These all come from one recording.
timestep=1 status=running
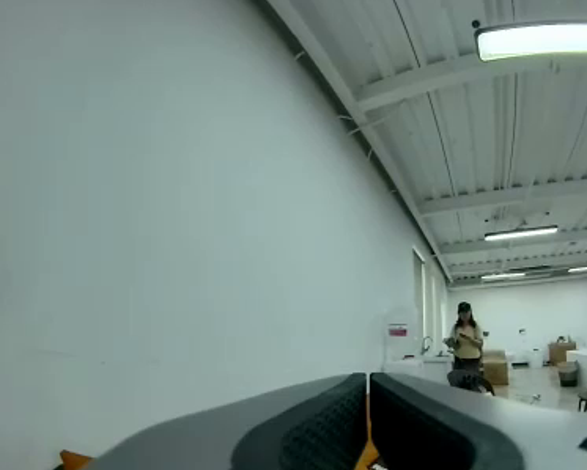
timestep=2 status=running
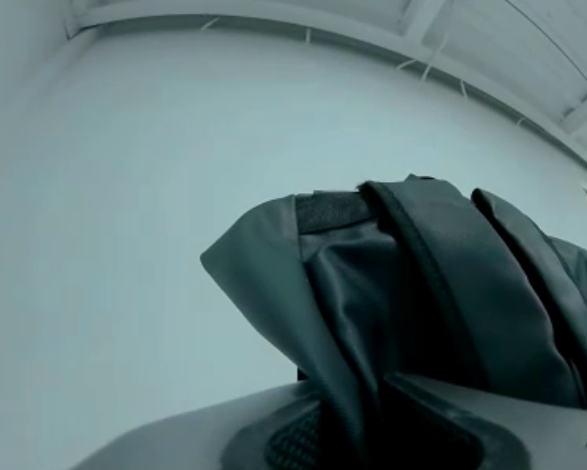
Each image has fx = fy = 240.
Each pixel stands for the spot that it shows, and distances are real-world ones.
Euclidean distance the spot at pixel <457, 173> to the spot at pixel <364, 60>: 0.89 m
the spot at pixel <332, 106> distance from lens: 0.94 m
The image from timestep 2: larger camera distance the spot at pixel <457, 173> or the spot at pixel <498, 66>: The spot at pixel <498, 66>
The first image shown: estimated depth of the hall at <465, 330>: 2.18 m
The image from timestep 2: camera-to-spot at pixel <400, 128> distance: 0.94 m
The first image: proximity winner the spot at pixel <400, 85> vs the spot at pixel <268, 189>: The spot at pixel <268, 189>
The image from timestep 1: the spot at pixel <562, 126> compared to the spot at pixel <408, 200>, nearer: The spot at pixel <562, 126>
